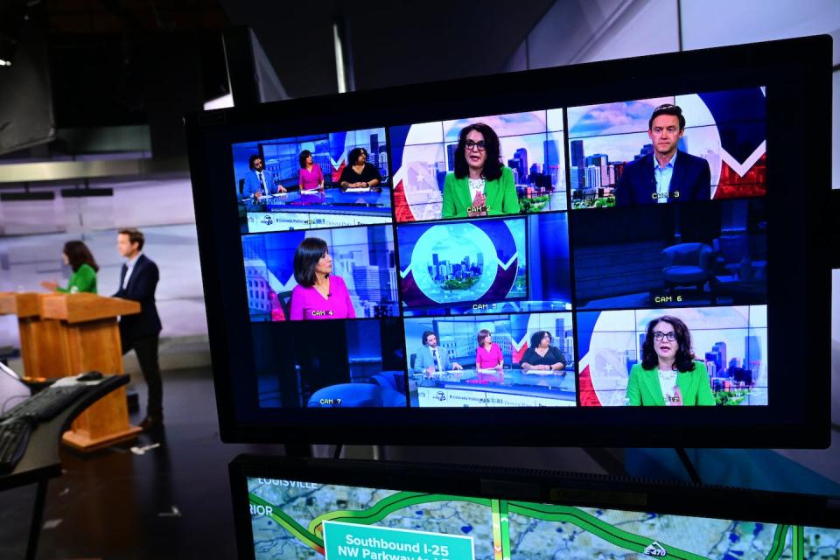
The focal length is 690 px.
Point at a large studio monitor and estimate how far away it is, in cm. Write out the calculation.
Location: (528, 255)
Edges: (204, 281), (825, 233)
Apparent span = sqrt((825 - 204)**2 + (281 - 233)**2) = 623 px
Physical span ~ 53.0 cm
Distance from the camera = focal length * physical span / apparent span = 690 * 53.0 / 623 = 58.7 cm
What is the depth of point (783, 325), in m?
0.550
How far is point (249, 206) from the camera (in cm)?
62.5
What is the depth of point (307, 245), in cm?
61.8
